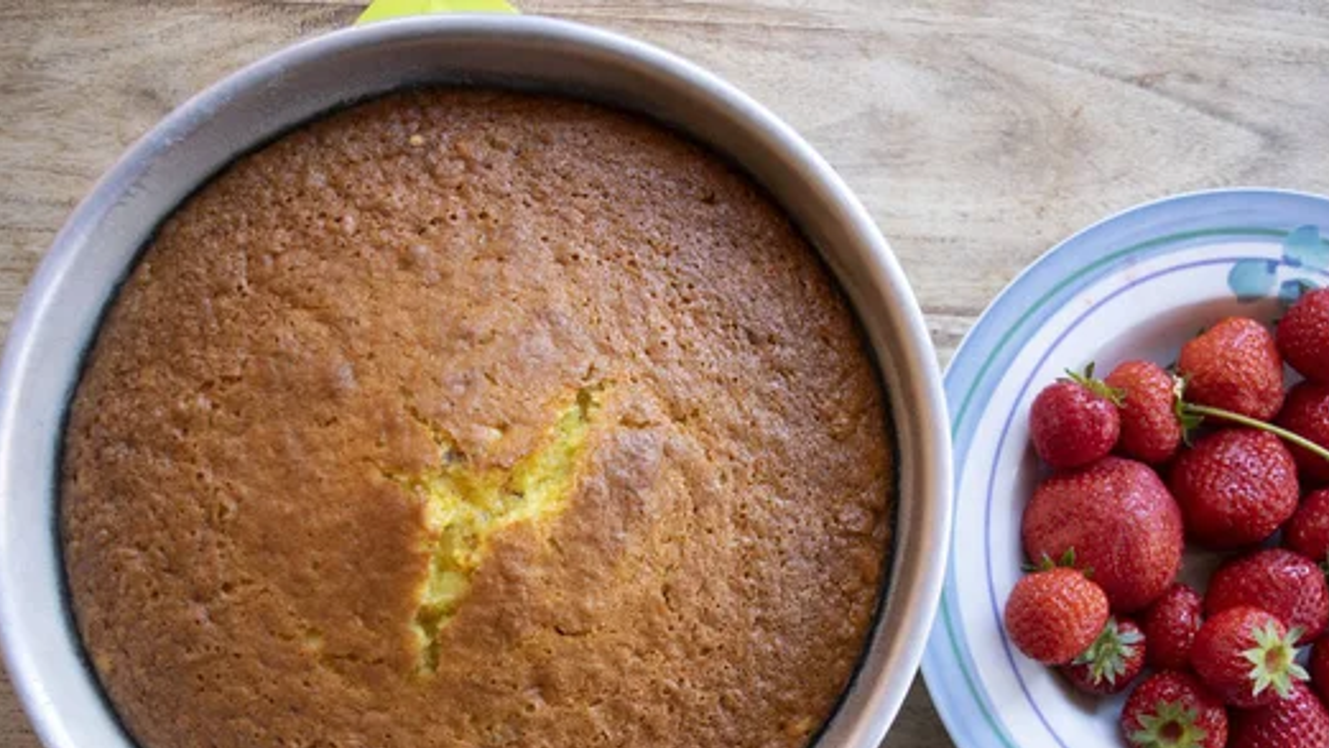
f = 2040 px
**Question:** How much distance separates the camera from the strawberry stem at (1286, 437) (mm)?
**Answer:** 623 millimetres from the camera.

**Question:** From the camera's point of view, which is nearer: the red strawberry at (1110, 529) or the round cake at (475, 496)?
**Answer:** The round cake, it seems.

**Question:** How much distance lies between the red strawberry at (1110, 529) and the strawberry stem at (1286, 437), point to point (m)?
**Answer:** It comes to 0.066 metres.

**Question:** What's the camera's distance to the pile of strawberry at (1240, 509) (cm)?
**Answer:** About 61.5 centimetres.

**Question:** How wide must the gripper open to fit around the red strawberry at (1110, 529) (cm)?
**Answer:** Something like 4.8 centimetres.

